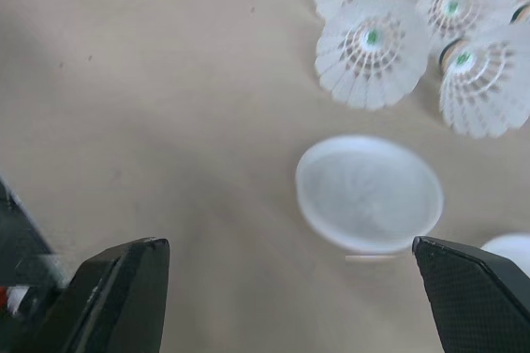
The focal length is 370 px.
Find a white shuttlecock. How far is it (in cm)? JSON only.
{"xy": [373, 49], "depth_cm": 23.0}
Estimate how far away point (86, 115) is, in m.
0.186
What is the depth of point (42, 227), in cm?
14.6
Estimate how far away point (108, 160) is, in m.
0.169
